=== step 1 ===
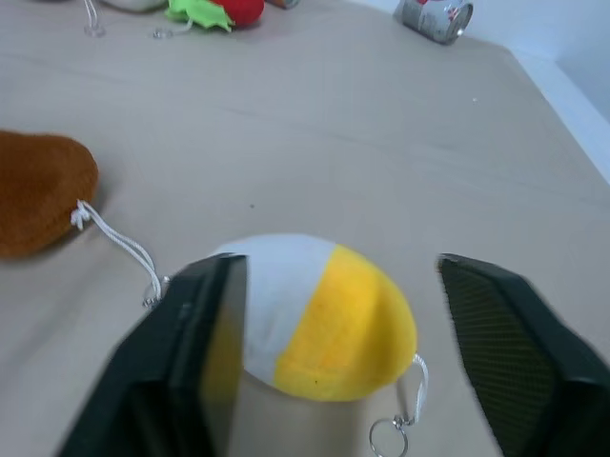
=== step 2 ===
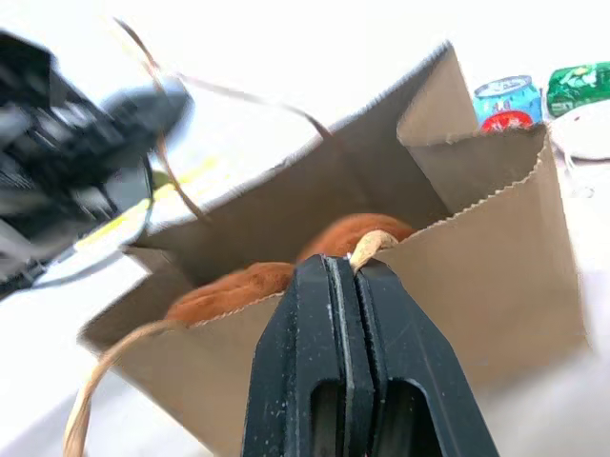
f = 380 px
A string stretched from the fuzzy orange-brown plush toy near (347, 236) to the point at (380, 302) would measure 12.9 centimetres.
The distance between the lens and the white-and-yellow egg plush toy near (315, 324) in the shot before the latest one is 12.8 centimetres.
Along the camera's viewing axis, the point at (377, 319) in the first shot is 13.0 centimetres out.
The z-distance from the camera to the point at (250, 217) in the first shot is 21.7 centimetres.
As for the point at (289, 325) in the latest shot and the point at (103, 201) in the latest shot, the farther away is the point at (103, 201) in the latest shot.
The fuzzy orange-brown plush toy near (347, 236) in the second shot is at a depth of 19.9 centimetres.
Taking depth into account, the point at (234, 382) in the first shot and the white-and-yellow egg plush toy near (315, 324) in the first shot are 5.6 centimetres apart.
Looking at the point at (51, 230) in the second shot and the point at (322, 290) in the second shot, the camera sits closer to the point at (322, 290) in the second shot.
